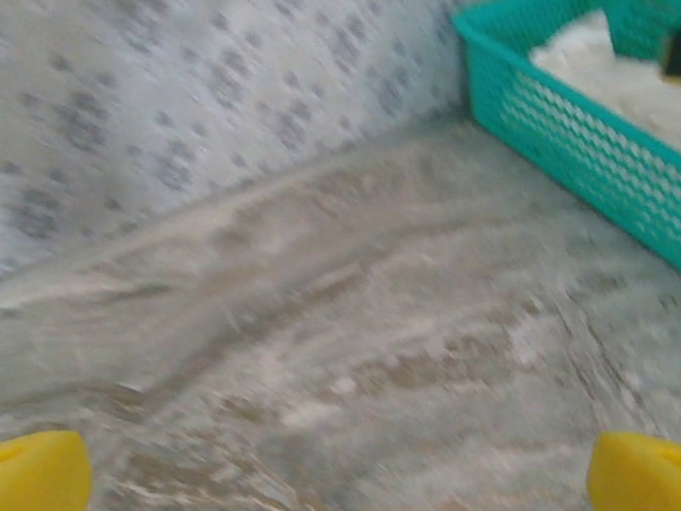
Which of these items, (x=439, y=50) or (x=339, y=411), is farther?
(x=439, y=50)

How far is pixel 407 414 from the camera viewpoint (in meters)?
0.356

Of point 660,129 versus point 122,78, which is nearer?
point 122,78

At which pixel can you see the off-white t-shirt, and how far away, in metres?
(627, 64), 0.556 metres

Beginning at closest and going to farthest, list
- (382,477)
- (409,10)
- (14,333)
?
(382,477) → (14,333) → (409,10)

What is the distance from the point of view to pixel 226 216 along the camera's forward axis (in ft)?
1.543

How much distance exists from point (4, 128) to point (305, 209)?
0.234m

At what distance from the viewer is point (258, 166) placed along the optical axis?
0.514 meters

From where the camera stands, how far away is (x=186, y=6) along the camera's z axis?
0.376 m

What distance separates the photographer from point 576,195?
19.89 inches

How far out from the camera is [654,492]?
0.076 metres

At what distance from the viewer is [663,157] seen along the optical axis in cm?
38.6

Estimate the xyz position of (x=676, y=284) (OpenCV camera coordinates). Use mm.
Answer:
(271, 23, 439)

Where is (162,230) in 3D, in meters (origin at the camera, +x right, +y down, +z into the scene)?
(-0.152, -0.021, 0.461)

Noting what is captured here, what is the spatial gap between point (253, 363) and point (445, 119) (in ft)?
1.122

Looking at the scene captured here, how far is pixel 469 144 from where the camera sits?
55.1 cm

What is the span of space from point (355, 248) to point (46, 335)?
243mm

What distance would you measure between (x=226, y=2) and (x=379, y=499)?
0.352 metres

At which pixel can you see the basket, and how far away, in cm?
(600,133), 42.9 cm
